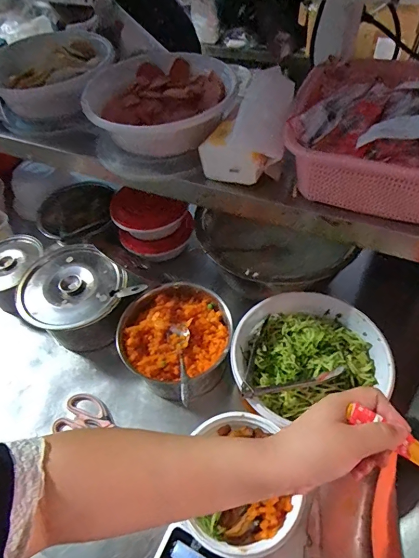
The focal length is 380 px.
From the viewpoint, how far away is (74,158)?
865 mm

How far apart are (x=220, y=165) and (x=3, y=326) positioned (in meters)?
0.773

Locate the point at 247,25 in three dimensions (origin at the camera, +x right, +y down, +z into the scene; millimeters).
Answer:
(166, -1122, 1684)

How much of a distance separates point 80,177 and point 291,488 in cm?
86.2

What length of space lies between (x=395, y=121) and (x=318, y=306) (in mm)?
324

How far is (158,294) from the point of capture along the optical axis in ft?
2.307

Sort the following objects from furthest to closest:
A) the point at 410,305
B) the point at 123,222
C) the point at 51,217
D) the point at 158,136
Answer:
the point at 51,217 > the point at 410,305 > the point at 123,222 > the point at 158,136

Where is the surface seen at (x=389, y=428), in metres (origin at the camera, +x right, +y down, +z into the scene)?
(0.159, 0.132, 0.336)

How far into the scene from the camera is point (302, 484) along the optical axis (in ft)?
1.080

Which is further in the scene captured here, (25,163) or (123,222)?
(25,163)

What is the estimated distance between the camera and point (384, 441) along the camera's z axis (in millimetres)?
332

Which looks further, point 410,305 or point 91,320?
point 410,305

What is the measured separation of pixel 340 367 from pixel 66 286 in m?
0.517

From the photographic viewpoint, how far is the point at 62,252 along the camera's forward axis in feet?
2.554

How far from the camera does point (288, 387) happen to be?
575mm

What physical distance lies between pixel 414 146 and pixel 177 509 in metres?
0.445

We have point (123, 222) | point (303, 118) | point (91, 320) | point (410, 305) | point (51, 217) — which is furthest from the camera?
point (51, 217)

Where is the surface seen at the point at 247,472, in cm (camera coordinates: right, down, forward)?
(3.2, 16.4, 32.4)

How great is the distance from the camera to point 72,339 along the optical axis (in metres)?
0.727

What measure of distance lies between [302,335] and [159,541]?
1.245 ft

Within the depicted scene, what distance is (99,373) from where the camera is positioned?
733 mm

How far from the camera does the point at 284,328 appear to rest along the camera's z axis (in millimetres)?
665

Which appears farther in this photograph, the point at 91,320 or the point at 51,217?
the point at 51,217
